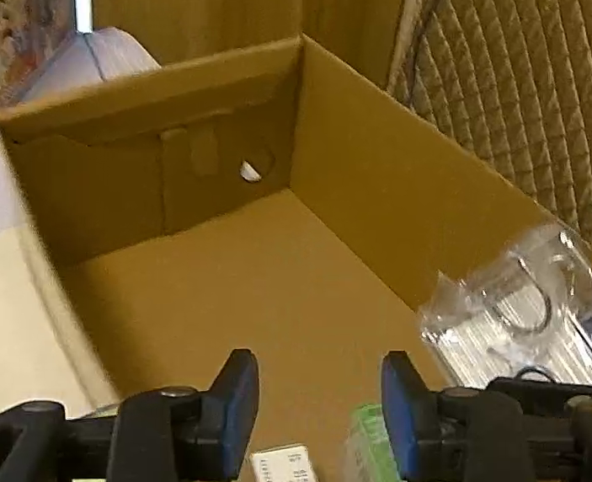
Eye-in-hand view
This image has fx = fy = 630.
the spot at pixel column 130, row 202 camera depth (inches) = 16
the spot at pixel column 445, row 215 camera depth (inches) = 14
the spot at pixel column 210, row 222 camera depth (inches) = 18
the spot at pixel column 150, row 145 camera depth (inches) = 15
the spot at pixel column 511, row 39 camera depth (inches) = 29
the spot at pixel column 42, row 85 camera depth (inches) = 23
